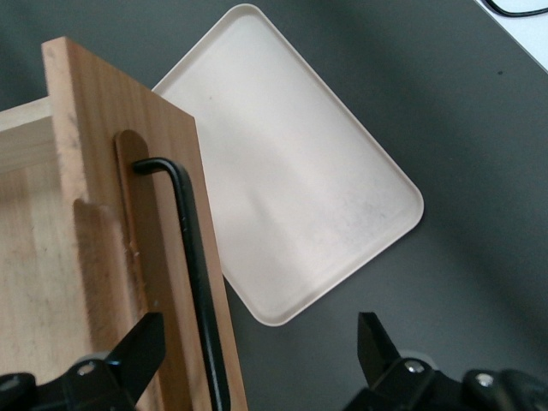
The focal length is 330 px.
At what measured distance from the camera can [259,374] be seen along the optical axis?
0.452 metres

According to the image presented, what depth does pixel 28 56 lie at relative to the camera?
0.557 meters

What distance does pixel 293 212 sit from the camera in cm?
44.0

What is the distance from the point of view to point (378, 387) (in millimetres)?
86

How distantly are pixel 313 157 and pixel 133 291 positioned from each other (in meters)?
0.309

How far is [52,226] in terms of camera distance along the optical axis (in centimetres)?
28.0

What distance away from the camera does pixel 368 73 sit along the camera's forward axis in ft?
1.360

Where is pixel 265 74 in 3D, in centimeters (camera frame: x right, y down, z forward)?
(-1.7, -17.9, 45.0)

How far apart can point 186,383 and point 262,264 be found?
0.263 metres

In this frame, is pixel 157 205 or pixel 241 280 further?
pixel 241 280

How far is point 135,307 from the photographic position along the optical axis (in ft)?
0.551

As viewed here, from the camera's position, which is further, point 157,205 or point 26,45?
point 26,45

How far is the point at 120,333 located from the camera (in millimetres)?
162

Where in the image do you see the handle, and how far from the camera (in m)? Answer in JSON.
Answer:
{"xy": [193, 258], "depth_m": 0.182}

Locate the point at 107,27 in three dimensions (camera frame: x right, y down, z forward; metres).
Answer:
(-0.271, -0.282, 0.517)

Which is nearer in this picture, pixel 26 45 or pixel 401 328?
pixel 401 328

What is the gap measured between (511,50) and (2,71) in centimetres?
77.7

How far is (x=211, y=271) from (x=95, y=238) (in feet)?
0.321
